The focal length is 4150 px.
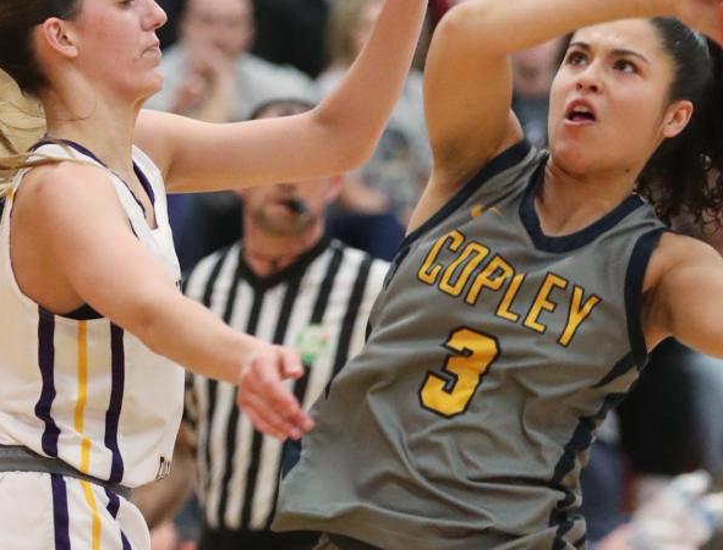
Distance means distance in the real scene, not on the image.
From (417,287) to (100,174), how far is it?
1.16 metres

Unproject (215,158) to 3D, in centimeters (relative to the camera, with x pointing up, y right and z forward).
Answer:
(22, -28, 784)

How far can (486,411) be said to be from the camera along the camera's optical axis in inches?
297

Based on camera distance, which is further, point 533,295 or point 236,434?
point 236,434

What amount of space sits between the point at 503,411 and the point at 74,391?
1.07 metres

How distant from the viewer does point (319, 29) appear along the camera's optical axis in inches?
692

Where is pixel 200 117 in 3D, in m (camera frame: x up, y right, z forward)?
(0.59, -0.61, 15.58)

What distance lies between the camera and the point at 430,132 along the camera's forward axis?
26.5 ft

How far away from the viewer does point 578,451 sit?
25.4 ft

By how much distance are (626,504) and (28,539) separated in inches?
314

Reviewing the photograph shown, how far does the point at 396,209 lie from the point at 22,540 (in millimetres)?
8825

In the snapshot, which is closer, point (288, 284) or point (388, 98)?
point (388, 98)

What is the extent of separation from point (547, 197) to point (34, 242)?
1.58 metres

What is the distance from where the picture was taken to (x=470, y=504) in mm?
7457

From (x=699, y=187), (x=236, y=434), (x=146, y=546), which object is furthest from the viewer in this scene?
(x=236, y=434)

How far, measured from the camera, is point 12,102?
725 cm

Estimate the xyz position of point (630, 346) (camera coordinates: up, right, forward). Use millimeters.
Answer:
(-132, 497, 7669)

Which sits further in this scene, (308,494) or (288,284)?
(288,284)

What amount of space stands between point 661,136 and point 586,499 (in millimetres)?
3637

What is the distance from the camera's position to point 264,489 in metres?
10.2

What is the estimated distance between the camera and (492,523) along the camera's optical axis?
24.3ft

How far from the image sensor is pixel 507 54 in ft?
25.7

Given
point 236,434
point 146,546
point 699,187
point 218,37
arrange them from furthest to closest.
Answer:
point 218,37 → point 236,434 → point 699,187 → point 146,546
